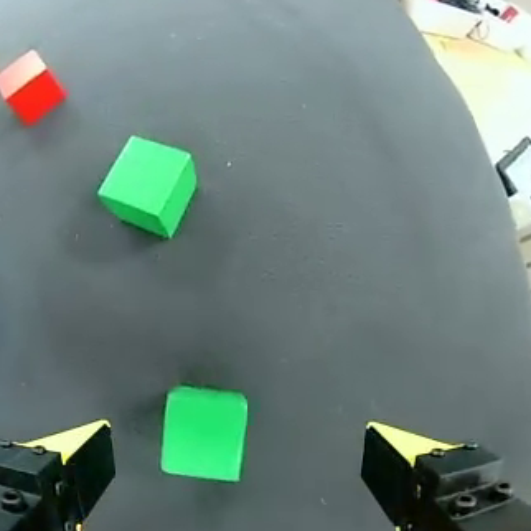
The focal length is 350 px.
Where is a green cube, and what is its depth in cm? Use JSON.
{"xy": [203, 432], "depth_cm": 11.7}
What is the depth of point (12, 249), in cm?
15.5
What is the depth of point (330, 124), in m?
0.168
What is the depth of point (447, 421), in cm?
14.8
